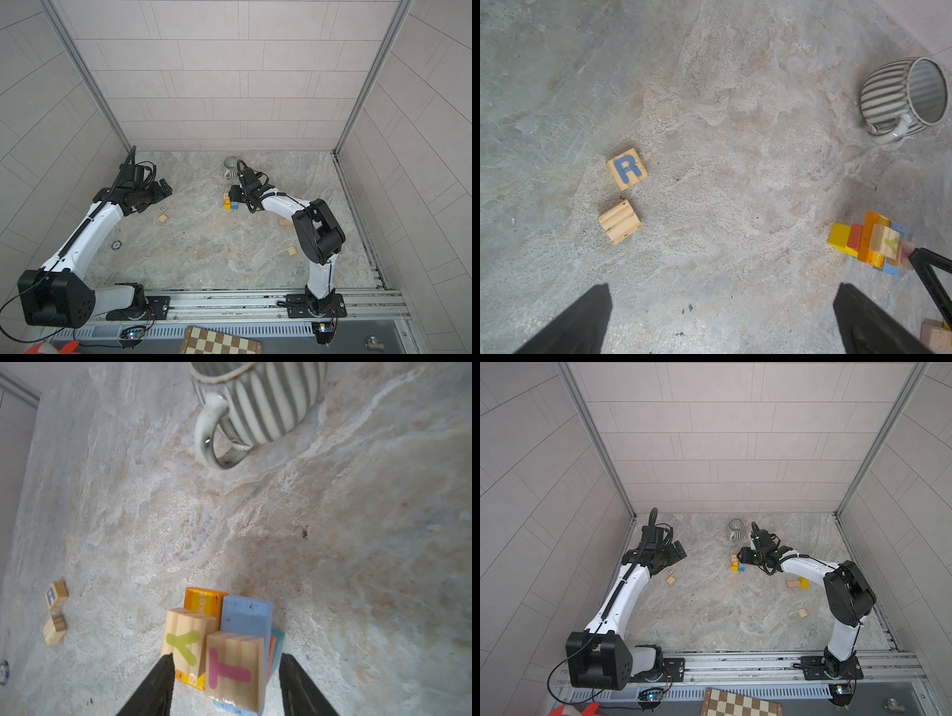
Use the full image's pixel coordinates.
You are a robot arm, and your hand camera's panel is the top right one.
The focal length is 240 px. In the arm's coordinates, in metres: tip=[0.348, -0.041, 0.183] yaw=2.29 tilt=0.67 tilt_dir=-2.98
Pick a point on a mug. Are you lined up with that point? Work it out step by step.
Mug: pixel (905, 97)
Going straight down, the gripper lands at: (656, 225)
Offset right in the image ≈ 0.293 m
Offset up in the image ≈ 0.142 m
Image right, in the arm's axes = (cos(yaw), sin(yaw)) = (cos(2.29), sin(2.29)) = (-0.659, 0.752)
Image up, in the arm's axes = (-sin(yaw), cos(yaw)) = (-0.752, -0.659)
Move = offset right × image right + offset up × image up = 0.293 × (-0.659, 0.752) + 0.142 × (-0.752, -0.659) = (-0.300, 0.127) m
Target = tip + move = (0.348, -0.041) + (-0.300, 0.127) = (0.048, 0.086) m
Length of the move = √((-0.300)² + 0.127²) = 0.326 m
Lined up (within 0.02 m)? 0.326 ≥ 0.02, so no
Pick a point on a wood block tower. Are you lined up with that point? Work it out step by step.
Wood block tower: pixel (875, 246)
Going straight down, the gripper lands at: (656, 225)
Offset right in the image ≈ 0.238 m
Offset up in the image ≈ -0.027 m
Image right, in the arm's axes = (cos(yaw), sin(yaw)) = (cos(2.29), sin(2.29)) = (-0.659, 0.752)
Image up, in the arm's axes = (-sin(yaw), cos(yaw)) = (-0.752, -0.659)
Move = offset right × image right + offset up × image up = 0.238 × (-0.659, 0.752) + (-0.027) × (-0.752, -0.659) = (-0.137, 0.197) m
Target = tip + move = (0.348, -0.041) + (-0.137, 0.197) = (0.211, 0.156) m
Length of the move = √((-0.137)² + 0.197²) = 0.240 m
Lined up (within 0.02 m)? 0.240 ≥ 0.02, so no
